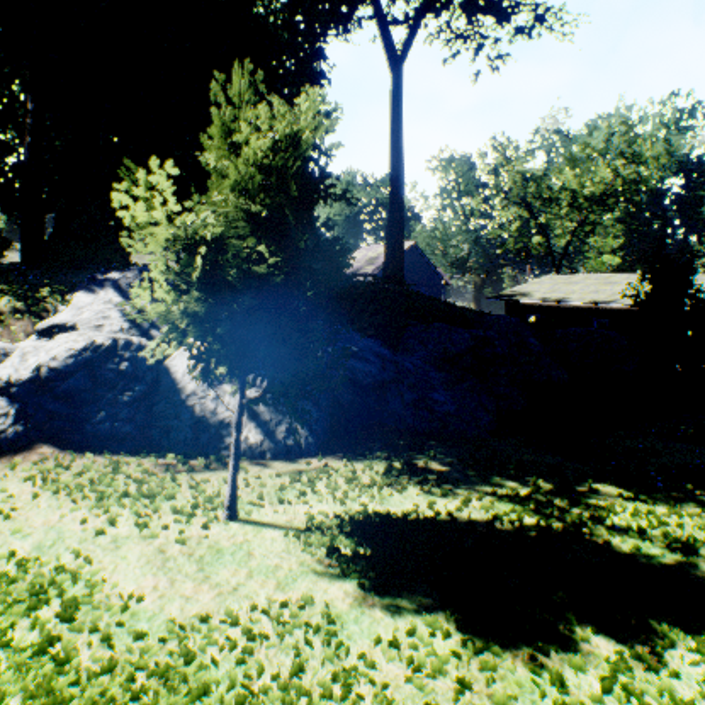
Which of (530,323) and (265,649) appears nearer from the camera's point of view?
(265,649)

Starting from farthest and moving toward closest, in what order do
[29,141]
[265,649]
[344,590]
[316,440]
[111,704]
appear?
[29,141] → [316,440] → [344,590] → [265,649] → [111,704]

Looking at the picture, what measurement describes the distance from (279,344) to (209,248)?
52.9 inches

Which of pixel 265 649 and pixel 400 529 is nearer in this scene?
pixel 265 649

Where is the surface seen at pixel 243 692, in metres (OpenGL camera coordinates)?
(-0.70, -2.10, -3.66)

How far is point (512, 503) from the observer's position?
7.87m

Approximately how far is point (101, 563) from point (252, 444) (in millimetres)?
3716

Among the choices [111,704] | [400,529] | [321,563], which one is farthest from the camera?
[400,529]

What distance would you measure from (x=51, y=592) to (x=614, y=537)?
19.9 ft

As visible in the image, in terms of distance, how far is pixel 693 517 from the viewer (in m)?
8.04

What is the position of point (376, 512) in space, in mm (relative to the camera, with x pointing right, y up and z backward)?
(255, -1879, -6874)

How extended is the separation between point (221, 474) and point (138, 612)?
11.2 feet

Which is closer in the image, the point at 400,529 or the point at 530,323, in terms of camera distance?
the point at 400,529

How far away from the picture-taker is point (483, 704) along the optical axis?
388cm

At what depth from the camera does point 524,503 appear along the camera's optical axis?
7.82 m

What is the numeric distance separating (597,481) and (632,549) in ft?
8.69

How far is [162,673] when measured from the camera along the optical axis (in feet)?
12.5

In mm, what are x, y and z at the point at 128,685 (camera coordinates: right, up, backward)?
(-1423, -2064, -3600)

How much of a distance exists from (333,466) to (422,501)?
1.70 m

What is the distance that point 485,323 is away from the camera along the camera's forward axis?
17758 millimetres

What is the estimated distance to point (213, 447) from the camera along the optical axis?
8784 mm

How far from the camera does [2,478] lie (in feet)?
22.4

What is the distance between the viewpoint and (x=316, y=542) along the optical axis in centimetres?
587
